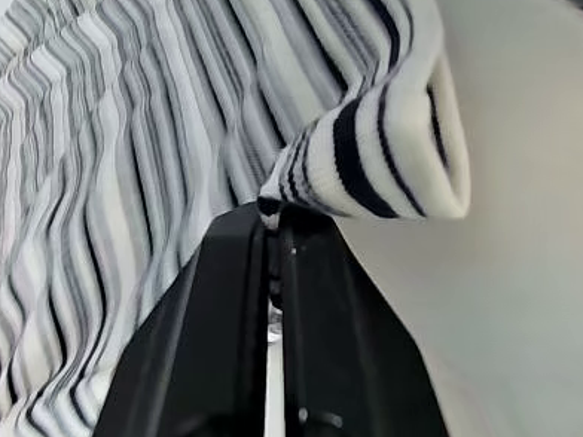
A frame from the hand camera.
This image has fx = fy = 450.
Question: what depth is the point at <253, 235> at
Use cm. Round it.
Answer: 8 cm

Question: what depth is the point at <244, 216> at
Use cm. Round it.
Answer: 8 cm

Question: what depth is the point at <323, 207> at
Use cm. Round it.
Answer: 8 cm

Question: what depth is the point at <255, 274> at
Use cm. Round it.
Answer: 7 cm

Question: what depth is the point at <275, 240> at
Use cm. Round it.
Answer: 8 cm

